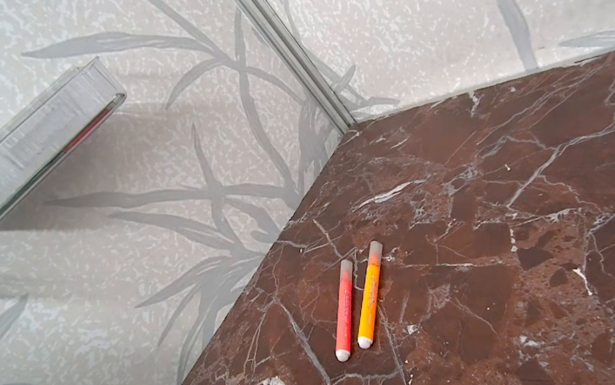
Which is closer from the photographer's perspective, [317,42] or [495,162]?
[495,162]

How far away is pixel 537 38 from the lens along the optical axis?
1.790 feet

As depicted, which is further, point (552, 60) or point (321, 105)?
point (321, 105)

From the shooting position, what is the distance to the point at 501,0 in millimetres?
541

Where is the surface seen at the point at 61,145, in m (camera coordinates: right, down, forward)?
(-0.303, -0.052, 0.525)

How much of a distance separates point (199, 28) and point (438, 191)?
0.496 meters

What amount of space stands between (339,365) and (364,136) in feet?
1.447

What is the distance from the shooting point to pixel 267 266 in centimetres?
69.1

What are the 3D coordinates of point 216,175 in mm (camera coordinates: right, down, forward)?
(-163, -25, 749)

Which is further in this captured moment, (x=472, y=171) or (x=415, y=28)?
(x=415, y=28)

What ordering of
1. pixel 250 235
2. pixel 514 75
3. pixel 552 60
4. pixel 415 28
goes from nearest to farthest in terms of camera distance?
pixel 552 60 → pixel 514 75 → pixel 415 28 → pixel 250 235

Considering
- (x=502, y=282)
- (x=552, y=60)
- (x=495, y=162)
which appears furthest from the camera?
(x=552, y=60)

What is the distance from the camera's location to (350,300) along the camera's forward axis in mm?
476

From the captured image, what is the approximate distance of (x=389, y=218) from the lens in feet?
1.789

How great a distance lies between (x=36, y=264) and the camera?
600 mm

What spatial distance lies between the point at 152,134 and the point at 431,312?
521 mm

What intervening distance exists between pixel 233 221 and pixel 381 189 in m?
0.296

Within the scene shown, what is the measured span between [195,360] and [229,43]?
21.05 inches

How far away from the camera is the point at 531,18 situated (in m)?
0.534

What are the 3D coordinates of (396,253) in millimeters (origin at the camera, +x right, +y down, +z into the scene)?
(107, 71, 487)

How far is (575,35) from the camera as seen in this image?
1.692 ft

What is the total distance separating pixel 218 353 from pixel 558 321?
18.68 inches

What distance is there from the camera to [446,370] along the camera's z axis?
13.35 inches
